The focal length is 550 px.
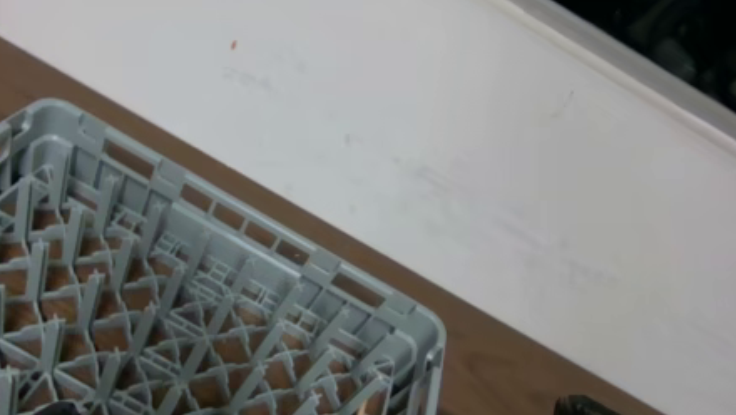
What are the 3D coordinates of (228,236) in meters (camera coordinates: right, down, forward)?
(-0.155, 0.032, 0.586)

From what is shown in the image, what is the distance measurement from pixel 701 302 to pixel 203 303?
0.613m

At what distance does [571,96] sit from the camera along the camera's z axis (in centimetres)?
61.5

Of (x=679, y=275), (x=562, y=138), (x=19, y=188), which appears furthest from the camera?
(x=679, y=275)

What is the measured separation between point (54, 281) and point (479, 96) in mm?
490

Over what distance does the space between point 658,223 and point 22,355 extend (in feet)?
2.258

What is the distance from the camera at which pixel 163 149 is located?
705 millimetres

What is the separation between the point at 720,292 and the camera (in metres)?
0.705

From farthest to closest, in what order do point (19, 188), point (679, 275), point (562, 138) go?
point (679, 275), point (562, 138), point (19, 188)

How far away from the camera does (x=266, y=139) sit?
2.333 ft

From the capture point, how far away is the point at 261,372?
527 millimetres

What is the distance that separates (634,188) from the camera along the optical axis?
0.656 m

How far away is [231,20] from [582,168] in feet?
1.454

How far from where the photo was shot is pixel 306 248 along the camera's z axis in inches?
23.06

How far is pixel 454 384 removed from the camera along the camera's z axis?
67.2 cm

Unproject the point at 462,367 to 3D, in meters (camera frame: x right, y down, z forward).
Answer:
(0.119, 0.204, 0.699)

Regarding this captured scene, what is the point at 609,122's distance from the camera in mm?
622

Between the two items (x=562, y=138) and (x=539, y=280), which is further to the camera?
(x=539, y=280)

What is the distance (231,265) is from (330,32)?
28.6cm

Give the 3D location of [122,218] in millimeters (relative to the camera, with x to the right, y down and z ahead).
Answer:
(-274, 12, 582)

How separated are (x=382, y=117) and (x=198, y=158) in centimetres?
25.8

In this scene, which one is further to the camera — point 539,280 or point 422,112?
point 539,280

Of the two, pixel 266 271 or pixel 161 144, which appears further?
pixel 161 144
